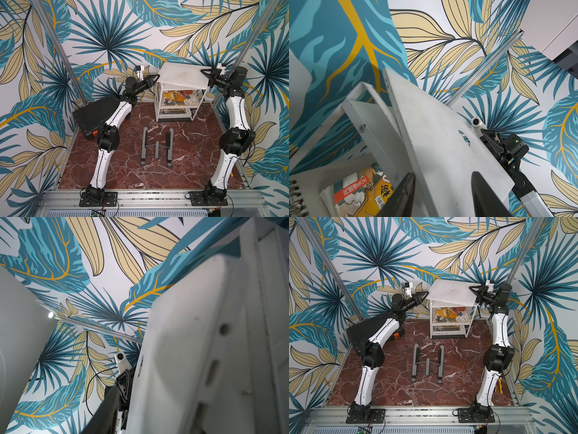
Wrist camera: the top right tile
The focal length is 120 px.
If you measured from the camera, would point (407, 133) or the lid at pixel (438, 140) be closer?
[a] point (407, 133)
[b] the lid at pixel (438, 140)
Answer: a
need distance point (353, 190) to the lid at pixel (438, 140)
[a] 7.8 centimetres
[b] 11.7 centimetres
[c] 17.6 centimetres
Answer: c
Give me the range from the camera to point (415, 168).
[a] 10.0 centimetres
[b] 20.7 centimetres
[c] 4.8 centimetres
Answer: a
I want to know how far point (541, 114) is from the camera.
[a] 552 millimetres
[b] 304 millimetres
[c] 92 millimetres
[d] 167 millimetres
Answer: a
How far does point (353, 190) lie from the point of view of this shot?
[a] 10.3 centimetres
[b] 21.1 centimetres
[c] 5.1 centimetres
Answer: b
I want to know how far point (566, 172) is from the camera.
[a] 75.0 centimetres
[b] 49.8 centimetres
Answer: b
